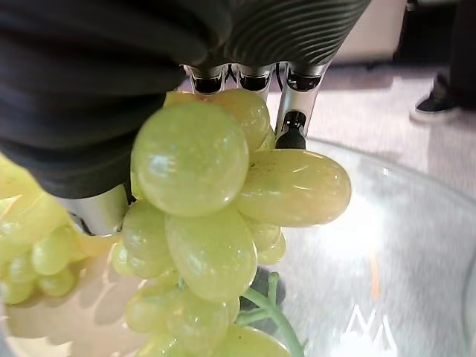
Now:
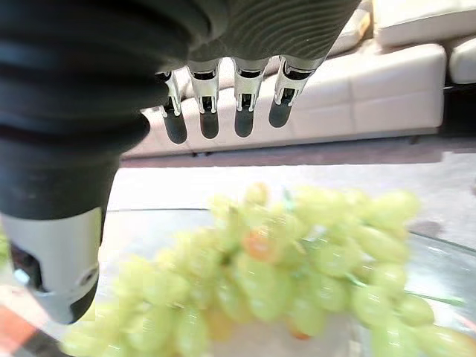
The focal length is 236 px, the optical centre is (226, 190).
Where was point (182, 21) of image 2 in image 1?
on the gripper
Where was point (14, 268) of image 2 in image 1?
on the gripper
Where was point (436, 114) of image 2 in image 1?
[396, 36]
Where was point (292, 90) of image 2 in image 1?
on the gripper
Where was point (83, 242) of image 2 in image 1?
on the gripper
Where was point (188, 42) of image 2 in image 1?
on the gripper
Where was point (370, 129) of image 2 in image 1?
hidden
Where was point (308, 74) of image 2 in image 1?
on the gripper
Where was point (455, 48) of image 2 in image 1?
out of view
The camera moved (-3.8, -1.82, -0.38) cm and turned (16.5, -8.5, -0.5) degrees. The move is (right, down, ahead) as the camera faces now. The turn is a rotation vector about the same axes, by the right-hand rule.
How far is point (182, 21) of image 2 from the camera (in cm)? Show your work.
In image 1: it moves with the camera, so can't triangulate
Depth by eye ≈ 6.0 cm
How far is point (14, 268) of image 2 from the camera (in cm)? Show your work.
In image 1: it moves with the camera, so can't triangulate
Depth by eye ≈ 7.9 cm
